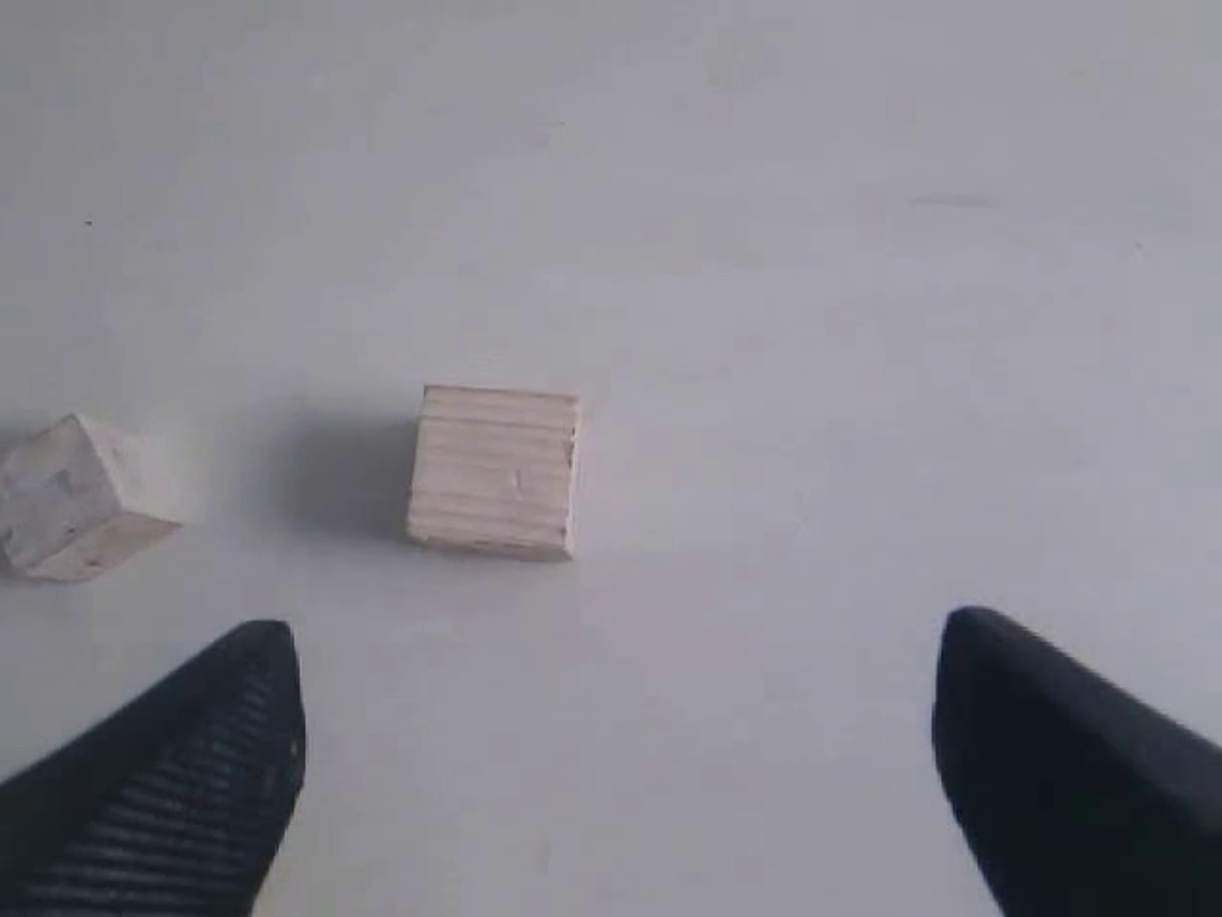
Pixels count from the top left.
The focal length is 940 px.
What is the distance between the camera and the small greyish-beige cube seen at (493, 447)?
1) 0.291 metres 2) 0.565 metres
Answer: 1
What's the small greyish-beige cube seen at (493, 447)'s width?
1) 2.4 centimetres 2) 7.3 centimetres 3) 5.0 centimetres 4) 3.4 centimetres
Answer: 3
